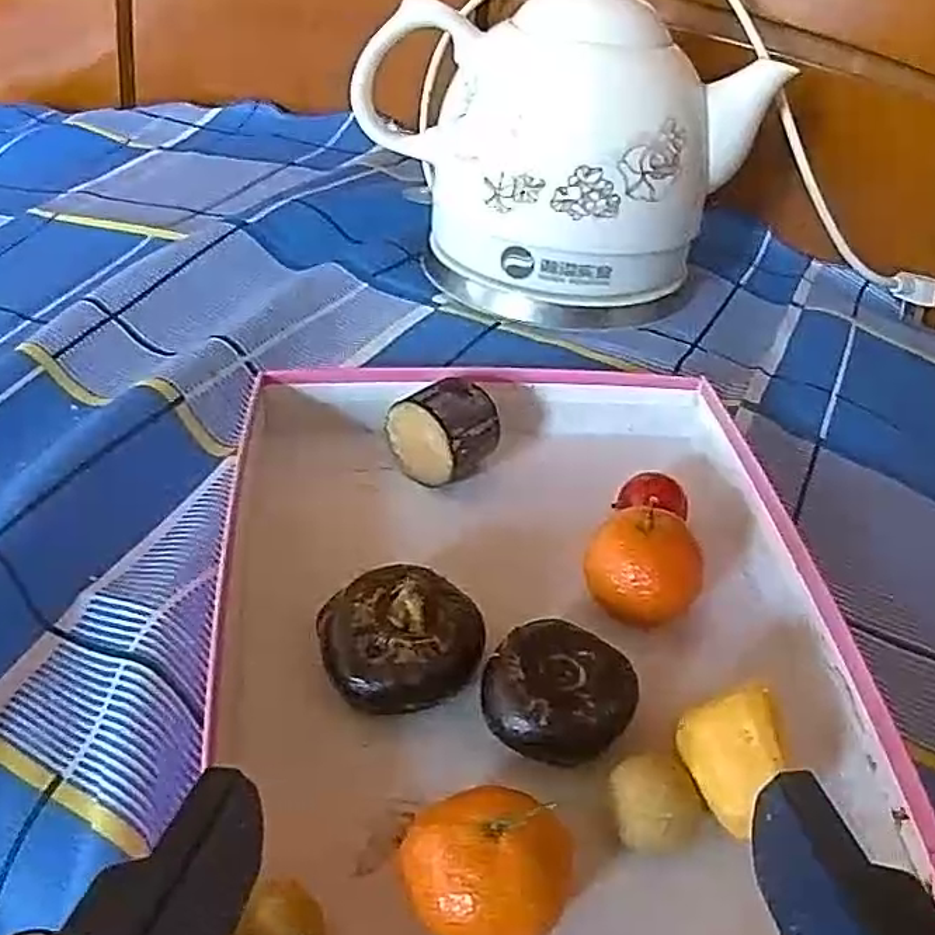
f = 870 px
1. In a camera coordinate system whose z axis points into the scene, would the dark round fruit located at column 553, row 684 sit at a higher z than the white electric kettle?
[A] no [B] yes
A
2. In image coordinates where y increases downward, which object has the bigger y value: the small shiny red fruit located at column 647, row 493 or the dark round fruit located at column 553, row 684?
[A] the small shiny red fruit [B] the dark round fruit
B
